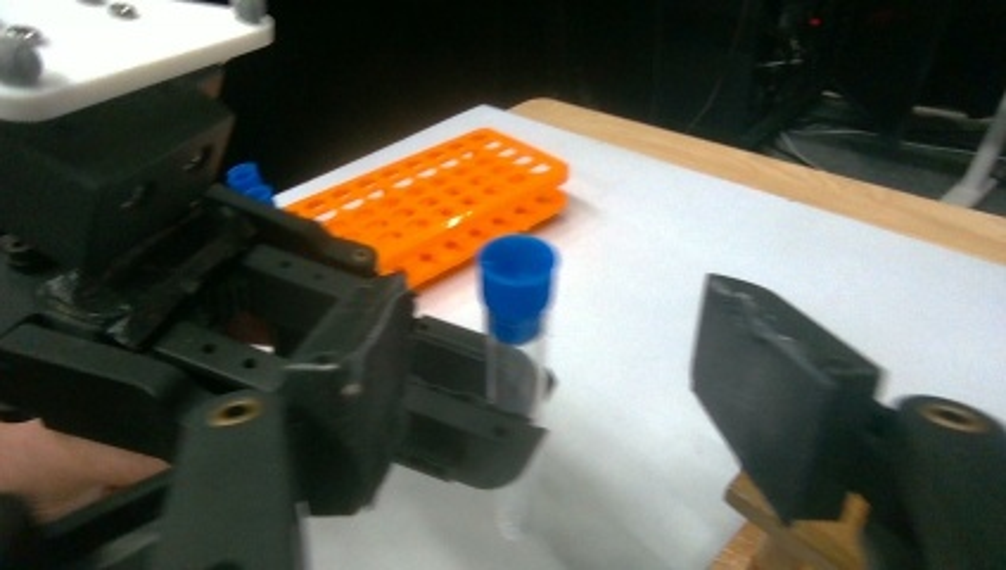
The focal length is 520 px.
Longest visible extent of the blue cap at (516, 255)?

Probably 0.9 in.

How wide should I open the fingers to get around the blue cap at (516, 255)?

Probably around 0.5 in.

